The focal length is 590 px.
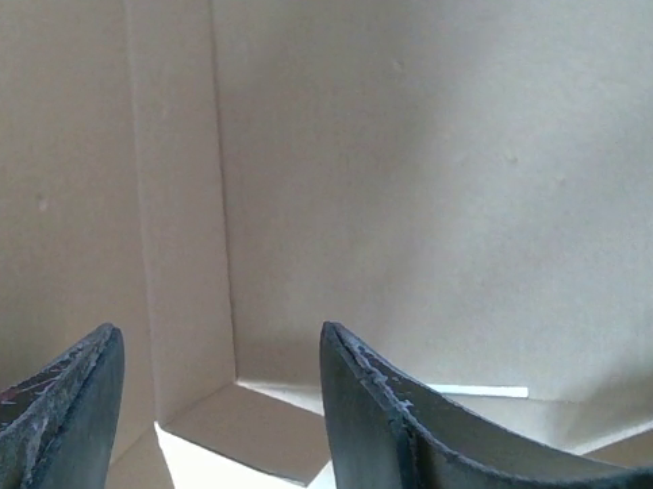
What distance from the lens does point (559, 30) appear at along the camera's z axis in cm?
23.1

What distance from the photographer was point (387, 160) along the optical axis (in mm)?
247

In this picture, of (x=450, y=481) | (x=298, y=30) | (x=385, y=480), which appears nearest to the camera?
(x=450, y=481)

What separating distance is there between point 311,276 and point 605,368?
0.376 feet

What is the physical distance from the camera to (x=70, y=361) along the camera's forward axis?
10.7 centimetres

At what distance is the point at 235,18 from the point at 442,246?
124 millimetres

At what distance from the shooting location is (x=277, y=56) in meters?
0.23

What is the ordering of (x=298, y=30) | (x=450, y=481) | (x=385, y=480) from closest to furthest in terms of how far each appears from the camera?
(x=450, y=481)
(x=385, y=480)
(x=298, y=30)

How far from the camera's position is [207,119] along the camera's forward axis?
0.761 feet

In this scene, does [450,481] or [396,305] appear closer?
[450,481]

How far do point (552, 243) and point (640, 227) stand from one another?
0.099 feet

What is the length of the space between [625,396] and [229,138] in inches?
7.10

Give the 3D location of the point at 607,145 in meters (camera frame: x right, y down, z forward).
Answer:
(0.103, -0.037, 0.234)

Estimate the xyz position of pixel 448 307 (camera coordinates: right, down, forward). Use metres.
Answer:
(0.048, 0.025, 0.245)

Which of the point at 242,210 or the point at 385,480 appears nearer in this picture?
the point at 385,480

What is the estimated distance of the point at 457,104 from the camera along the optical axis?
0.789 feet

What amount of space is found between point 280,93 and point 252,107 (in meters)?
0.01

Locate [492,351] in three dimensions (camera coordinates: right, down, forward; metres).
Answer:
(0.064, 0.042, 0.241)

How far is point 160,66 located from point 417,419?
0.532 ft

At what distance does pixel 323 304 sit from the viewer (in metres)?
0.25

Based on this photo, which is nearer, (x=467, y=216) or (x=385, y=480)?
(x=385, y=480)

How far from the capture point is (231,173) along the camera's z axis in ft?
0.79

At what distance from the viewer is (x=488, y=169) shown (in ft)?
0.79
